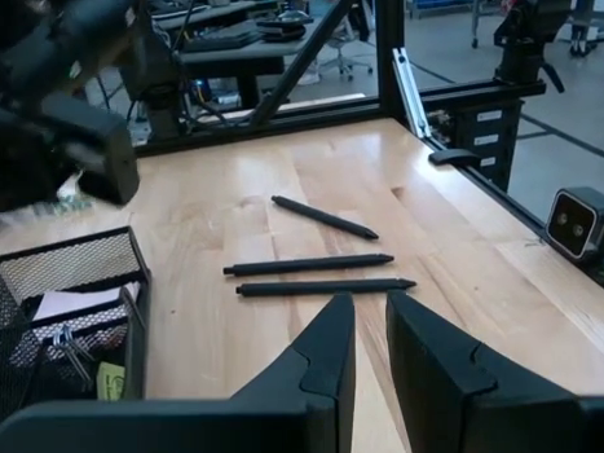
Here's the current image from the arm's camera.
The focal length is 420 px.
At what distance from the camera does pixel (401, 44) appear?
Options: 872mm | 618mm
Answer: 618mm
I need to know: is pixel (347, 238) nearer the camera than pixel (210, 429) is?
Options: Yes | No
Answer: No
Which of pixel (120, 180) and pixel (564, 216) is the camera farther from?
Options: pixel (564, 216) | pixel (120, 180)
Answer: pixel (564, 216)
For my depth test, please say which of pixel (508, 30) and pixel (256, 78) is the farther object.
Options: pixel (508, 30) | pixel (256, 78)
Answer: pixel (256, 78)
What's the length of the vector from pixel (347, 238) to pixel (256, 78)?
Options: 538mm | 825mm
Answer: 825mm
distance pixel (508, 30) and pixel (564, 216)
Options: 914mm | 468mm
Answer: 468mm
